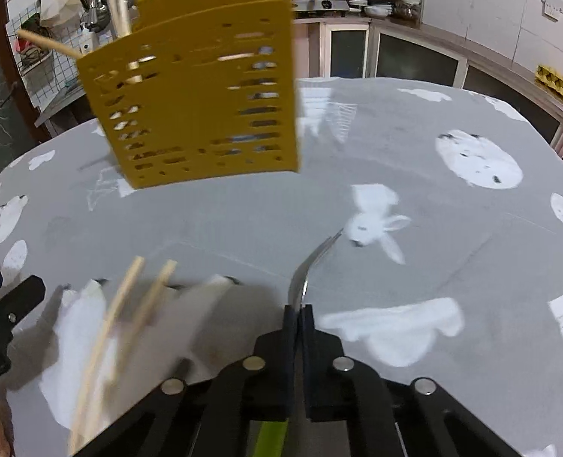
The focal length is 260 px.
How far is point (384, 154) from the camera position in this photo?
208 millimetres

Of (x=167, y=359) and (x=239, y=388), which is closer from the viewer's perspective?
(x=239, y=388)

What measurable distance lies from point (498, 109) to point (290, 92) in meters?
0.380

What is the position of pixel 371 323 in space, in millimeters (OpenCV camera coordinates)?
(47, 49, 126)

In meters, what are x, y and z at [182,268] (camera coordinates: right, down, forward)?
(-0.062, 0.024, 0.156)

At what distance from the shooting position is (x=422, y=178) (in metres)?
0.188

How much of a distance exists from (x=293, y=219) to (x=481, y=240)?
137 mm

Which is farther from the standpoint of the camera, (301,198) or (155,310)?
(301,198)

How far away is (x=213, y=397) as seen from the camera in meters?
0.060

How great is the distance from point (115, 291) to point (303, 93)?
27.9cm

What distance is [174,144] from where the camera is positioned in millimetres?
182

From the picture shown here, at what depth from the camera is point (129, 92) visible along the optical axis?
14.3cm

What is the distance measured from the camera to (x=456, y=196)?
0.175 metres

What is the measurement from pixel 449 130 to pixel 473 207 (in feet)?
0.379

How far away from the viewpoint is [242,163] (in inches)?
7.87

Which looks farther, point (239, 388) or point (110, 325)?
point (110, 325)

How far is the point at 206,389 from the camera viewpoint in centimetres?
7.0
